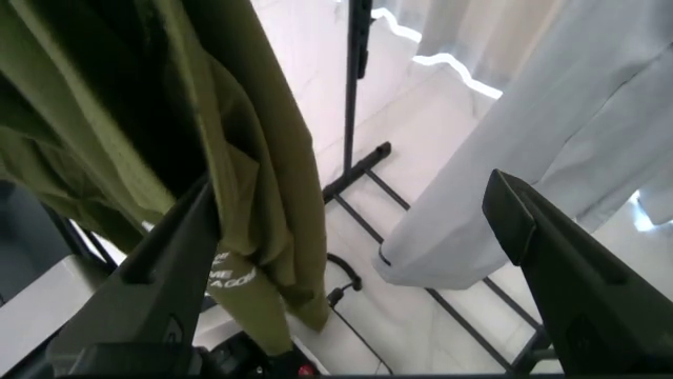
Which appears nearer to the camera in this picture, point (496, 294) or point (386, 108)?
point (496, 294)

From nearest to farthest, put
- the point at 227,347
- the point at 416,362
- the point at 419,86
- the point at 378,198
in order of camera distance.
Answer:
the point at 227,347
the point at 416,362
the point at 378,198
the point at 419,86

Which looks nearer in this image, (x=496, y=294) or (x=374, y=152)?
(x=496, y=294)

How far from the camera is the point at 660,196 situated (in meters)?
1.07

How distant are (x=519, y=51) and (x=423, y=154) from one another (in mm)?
474

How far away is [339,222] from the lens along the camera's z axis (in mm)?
1075

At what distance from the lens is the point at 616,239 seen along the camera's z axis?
1.09 meters

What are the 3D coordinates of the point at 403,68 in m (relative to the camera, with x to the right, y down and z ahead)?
(0.281, -0.484, 1.390)

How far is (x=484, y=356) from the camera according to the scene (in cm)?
90.4

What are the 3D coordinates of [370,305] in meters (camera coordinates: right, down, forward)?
(0.102, 0.338, 0.962)

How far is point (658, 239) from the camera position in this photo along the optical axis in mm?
1091

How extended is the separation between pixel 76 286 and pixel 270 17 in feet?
4.99

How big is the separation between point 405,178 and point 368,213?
18.5 cm

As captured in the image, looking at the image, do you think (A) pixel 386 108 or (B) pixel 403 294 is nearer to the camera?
(B) pixel 403 294

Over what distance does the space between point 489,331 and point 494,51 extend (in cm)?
95.4

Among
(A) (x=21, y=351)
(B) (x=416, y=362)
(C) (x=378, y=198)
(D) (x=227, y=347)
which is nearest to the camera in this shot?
(A) (x=21, y=351)

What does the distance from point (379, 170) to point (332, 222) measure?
25.2cm

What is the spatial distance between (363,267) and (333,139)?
0.47m

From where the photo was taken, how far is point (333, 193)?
3.630 ft

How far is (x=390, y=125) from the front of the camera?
1259 mm

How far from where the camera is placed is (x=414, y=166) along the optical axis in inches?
46.33

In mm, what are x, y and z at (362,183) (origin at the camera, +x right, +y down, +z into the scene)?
(92, -12, 1140)

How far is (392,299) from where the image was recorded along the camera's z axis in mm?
970
